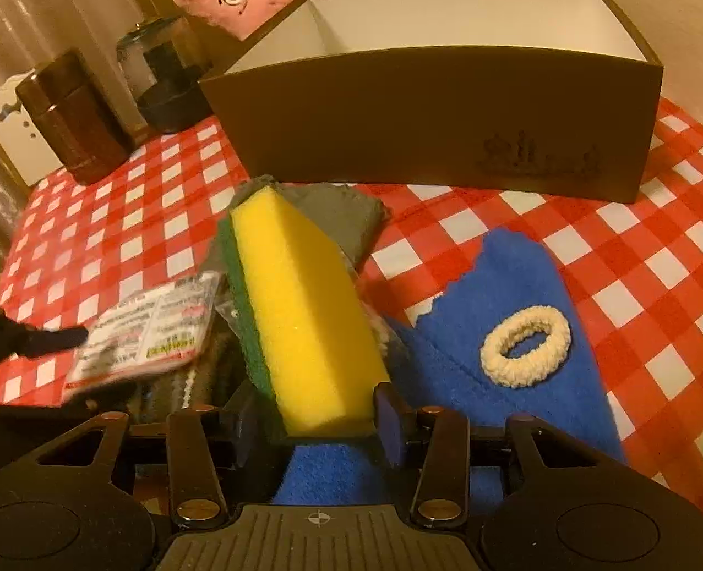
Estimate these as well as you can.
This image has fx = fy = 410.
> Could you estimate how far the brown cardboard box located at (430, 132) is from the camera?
Around 27.6 centimetres.
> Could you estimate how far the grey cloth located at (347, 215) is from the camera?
Around 29.8 centimetres.
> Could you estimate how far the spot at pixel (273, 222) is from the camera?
Around 14.4 centimetres.
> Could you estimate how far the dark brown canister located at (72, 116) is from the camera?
Around 42.6 centimetres.
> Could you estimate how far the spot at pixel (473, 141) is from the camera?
Around 26.9 centimetres.
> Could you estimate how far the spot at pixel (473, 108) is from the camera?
Around 24.6 centimetres.
